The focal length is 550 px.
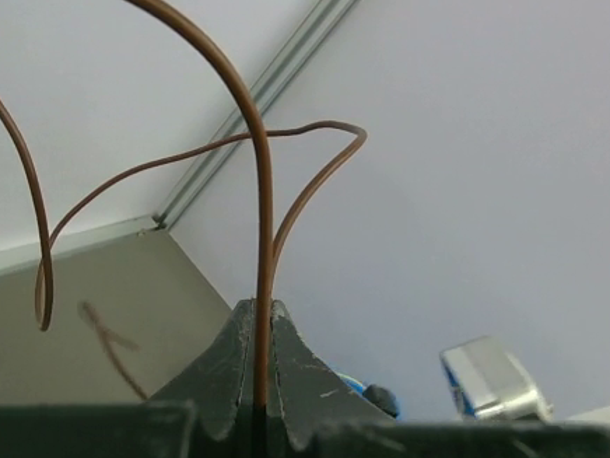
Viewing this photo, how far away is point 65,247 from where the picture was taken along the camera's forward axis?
0.65 meters

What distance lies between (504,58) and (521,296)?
0.909 ft

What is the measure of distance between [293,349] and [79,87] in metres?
0.45

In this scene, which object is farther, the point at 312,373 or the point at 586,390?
the point at 586,390

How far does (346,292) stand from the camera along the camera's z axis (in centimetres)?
75.9

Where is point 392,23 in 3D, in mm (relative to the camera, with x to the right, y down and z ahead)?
(105, -249, 678)

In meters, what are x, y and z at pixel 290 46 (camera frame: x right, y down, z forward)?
(-0.020, -0.236, 0.714)

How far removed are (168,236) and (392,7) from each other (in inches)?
16.82

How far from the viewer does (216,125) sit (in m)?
0.75

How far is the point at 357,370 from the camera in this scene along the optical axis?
2.530 feet

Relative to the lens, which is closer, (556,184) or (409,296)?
(556,184)

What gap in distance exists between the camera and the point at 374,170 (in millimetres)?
717

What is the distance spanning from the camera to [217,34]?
581 mm

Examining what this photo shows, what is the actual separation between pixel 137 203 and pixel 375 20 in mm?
397

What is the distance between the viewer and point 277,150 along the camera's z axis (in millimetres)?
762

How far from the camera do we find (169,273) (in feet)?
2.42

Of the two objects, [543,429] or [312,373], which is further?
[312,373]
